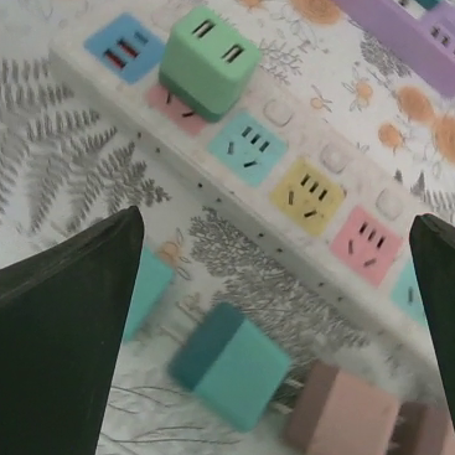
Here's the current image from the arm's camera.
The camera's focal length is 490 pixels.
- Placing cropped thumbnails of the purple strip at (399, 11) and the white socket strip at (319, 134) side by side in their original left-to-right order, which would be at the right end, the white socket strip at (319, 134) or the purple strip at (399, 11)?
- the purple strip
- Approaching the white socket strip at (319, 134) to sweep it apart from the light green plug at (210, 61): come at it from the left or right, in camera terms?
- left
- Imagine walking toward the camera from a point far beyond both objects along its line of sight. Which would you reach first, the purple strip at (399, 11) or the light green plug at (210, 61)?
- the purple strip
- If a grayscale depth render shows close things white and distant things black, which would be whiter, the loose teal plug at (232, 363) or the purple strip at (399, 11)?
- the loose teal plug
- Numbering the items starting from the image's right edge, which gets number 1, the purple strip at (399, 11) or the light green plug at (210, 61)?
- the purple strip
